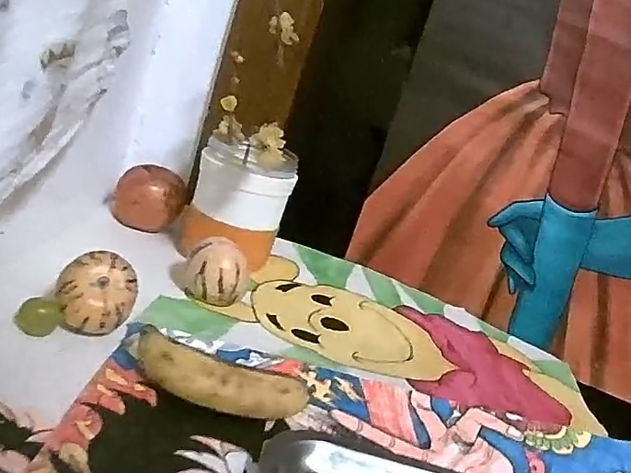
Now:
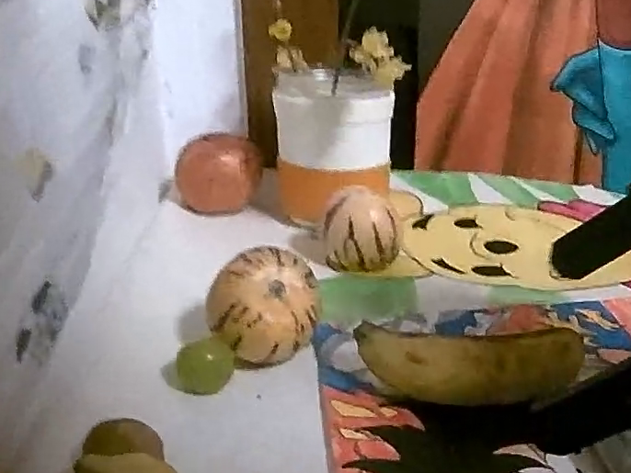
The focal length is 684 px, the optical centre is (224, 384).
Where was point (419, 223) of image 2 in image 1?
[283, 287]
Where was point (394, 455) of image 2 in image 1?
[121, 410]
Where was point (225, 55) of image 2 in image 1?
[194, 108]
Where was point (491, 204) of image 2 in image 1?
[354, 293]
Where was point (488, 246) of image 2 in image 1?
[324, 320]
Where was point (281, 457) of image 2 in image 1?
[49, 384]
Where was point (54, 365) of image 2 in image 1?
out of view
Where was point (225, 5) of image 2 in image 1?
[206, 69]
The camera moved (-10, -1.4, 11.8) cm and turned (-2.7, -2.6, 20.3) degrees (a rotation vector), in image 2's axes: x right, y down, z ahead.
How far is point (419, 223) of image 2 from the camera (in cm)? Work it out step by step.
Match in image 1: (283, 287)
Lens distortion: too large to triangulate
Depth ≈ 46.6 cm
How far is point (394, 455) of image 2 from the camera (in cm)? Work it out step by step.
Match in image 1: (121, 410)
Lens distortion: small
Without the rotation = (121, 410) rotated by (2.7, 2.6, -20.3) degrees = (162, 407)
Shift in x = 162 - 394 = -232 px
Pixels from centre = 162 - 224 = -62 px
Depth = (focal length * move right - pixels from centre * move ahead) / shift = (684 * (-10) - (-62) * 11.8) / (-232) = (-6840 - (-731.6)) / (-232) = -6108.4 / (-232) = 26.3 cm
